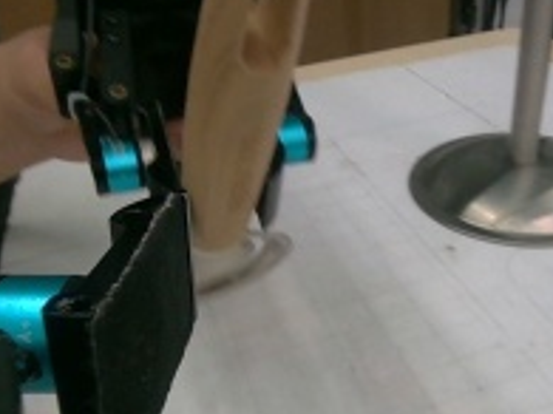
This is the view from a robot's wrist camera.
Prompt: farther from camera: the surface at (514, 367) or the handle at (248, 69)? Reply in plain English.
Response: The surface at (514, 367) is deeper.

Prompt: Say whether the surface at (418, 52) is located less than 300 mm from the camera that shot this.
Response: no

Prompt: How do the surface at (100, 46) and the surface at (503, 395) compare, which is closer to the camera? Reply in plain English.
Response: The surface at (100, 46) is closer.

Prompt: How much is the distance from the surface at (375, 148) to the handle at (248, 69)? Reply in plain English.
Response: That's roughly 368 mm.

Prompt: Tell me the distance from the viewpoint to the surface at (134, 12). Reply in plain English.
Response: Around 225 mm.

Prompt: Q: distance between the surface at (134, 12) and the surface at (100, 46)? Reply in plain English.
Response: roughly 26 mm

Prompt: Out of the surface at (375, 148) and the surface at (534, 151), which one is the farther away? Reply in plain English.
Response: Probably the surface at (375, 148).

